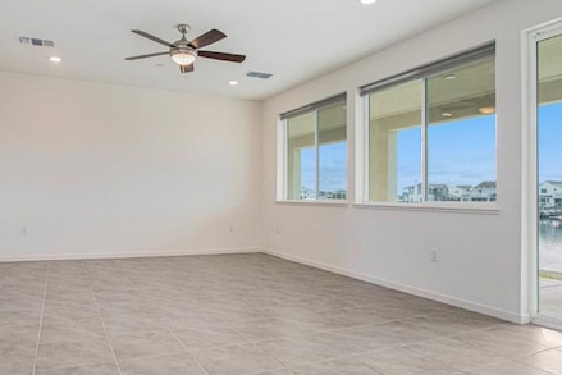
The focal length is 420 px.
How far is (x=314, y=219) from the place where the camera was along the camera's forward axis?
612 cm

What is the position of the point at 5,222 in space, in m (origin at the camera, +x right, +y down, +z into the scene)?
(-3.95, 0.50, 5.65)

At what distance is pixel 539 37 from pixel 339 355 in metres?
2.96

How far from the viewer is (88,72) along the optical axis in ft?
18.8

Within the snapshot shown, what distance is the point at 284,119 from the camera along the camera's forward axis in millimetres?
7185

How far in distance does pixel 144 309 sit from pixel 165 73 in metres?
3.55

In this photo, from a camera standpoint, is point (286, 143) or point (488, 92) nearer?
point (488, 92)

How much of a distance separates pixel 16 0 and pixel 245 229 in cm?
493

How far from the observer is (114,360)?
2.42 metres

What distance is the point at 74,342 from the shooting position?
2691 mm

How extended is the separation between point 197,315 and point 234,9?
277cm

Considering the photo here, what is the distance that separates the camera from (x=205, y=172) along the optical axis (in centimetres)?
716

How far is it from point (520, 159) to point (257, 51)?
2.97m

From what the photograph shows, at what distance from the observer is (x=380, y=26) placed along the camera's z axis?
4326 mm

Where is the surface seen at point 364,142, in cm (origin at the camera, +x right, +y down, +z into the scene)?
(102, -55, 536)

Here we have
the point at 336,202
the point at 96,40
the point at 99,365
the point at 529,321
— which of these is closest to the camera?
the point at 99,365

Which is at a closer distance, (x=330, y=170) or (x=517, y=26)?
(x=517, y=26)

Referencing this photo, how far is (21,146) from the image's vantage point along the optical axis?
578 cm

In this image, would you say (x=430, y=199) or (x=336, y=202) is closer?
(x=430, y=199)

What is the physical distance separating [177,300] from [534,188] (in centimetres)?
323

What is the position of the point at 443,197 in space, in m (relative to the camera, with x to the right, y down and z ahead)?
(1.63, 0.11, 4.43)

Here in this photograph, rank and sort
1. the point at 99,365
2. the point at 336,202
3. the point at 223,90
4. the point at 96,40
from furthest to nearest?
the point at 223,90 > the point at 336,202 > the point at 96,40 > the point at 99,365

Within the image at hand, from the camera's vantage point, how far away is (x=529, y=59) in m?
3.62
